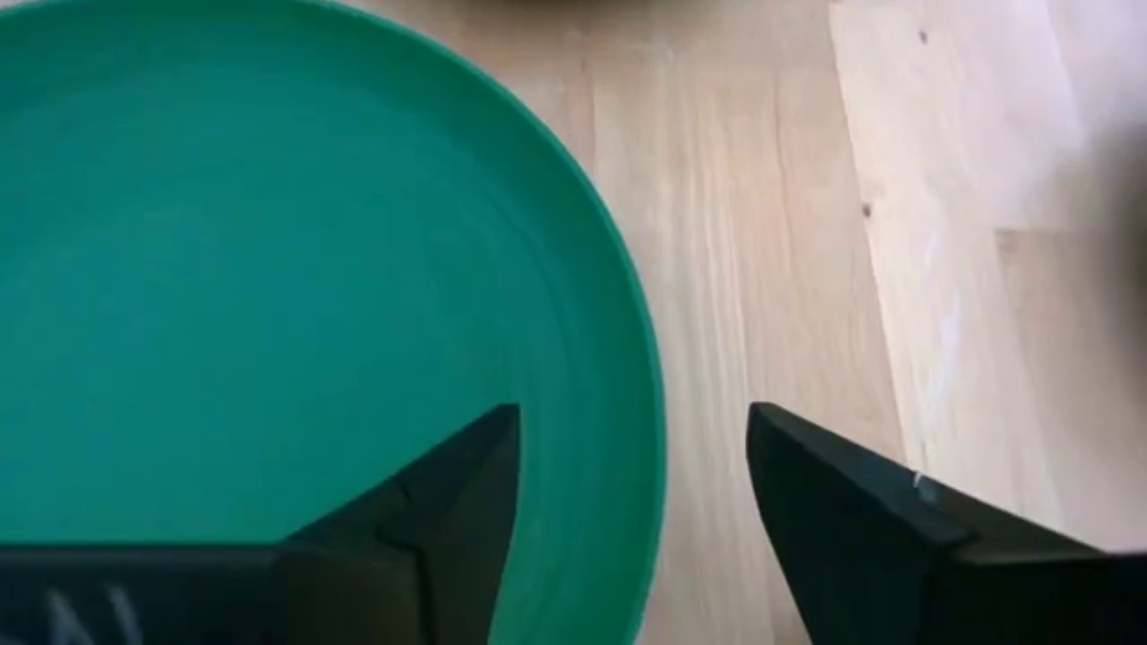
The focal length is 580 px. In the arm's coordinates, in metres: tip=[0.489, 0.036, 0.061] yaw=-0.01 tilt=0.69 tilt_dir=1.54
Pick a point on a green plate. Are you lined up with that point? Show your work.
Green plate: pixel (316, 267)
Spot straight below the gripper: (611, 455)
Error right in the picture ≈ -0.090 m
Error up in the picture ≈ 0.057 m
Picture right, in the arm's axes = (cos(yaw), sin(yaw)) = (cos(-0.01), sin(-0.01)) = (1.000, -0.010)
Picture up, in the arm's axes = (-sin(yaw), cos(yaw)) = (0.010, 1.000)
Move = error right × picture right + error up × picture up = -0.090 × (1.000, -0.010) + 0.057 × (0.010, 1.000) = (-0.089, 0.058) m
New position = tip + move = (0.489, 0.036) + (-0.089, 0.058) = (0.400, 0.094) m
Length of the move = √((-0.089)² + 0.058²) = 0.106 m
Lined up (within 0.02 m)? 0.106 ≥ 0.02, so no
